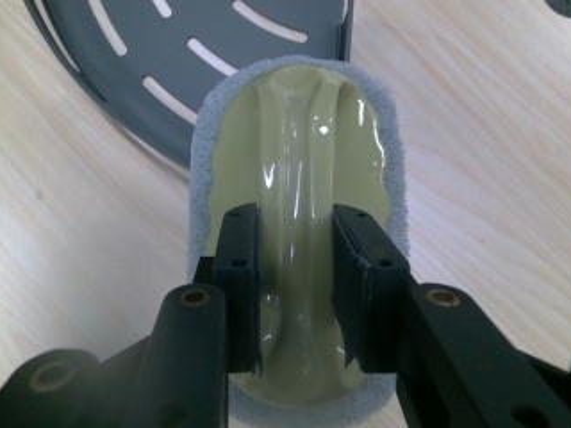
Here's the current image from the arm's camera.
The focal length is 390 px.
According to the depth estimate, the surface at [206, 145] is 0.121 m from the camera.
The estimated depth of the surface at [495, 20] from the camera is 0.268 m.
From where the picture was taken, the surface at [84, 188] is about 0.259 m away.
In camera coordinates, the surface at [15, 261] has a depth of 0.257 m.
